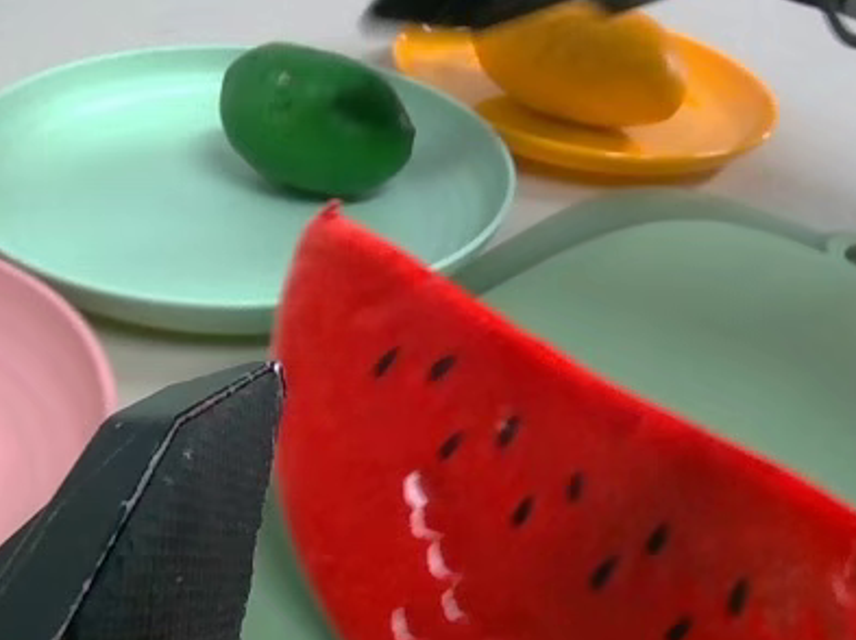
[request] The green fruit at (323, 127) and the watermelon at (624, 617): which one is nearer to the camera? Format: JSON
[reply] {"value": "watermelon"}
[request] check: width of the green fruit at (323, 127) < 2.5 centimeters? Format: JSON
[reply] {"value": false}
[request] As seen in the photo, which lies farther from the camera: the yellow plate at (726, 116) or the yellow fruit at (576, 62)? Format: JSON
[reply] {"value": "yellow plate"}
